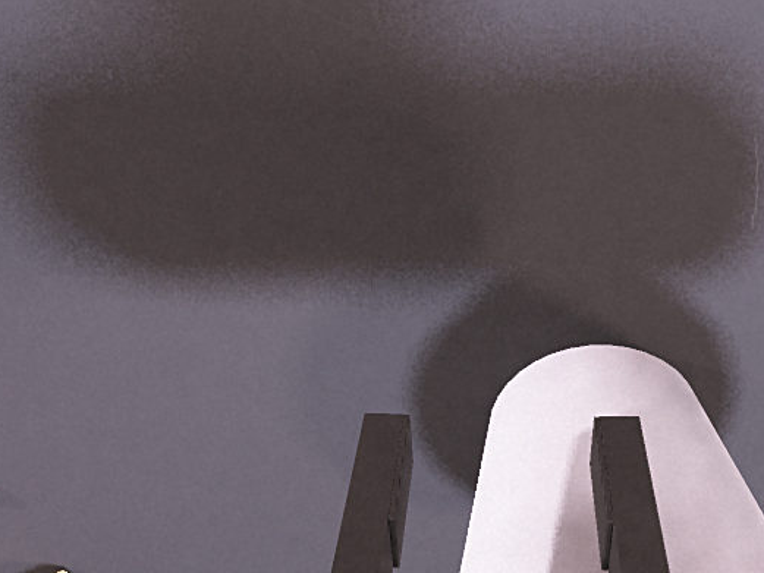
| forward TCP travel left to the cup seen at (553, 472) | 12 mm |
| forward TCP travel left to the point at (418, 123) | 54 mm |
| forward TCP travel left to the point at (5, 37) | 53 mm |
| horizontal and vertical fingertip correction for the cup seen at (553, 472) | 10 mm to the right, then 21 mm down |
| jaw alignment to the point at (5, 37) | 93 mm to the left, then 48 mm up |
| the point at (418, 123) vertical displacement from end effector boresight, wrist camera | 30 mm up |
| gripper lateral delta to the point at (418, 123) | 17 mm to the left |
